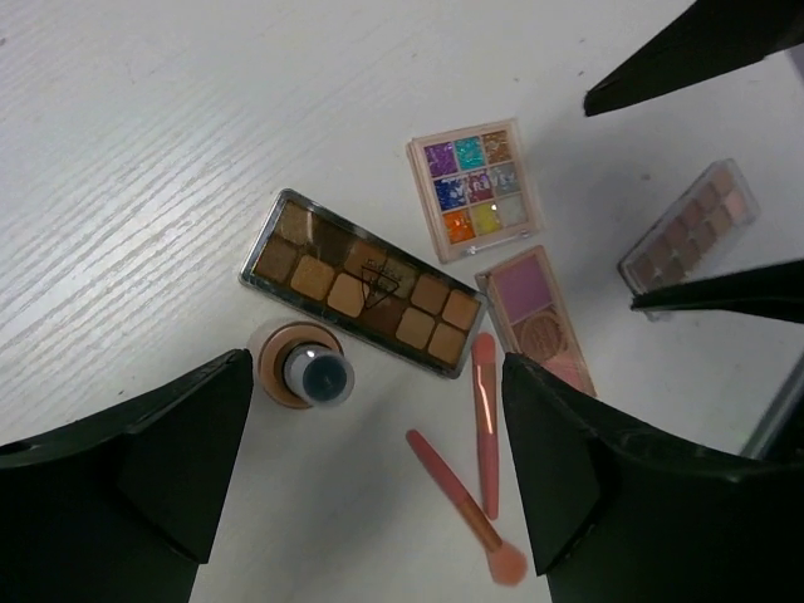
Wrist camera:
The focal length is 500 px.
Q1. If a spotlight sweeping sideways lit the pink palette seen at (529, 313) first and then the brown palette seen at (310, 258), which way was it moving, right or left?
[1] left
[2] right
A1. 1

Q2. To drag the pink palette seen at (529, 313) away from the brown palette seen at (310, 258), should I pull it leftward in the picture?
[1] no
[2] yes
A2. 1

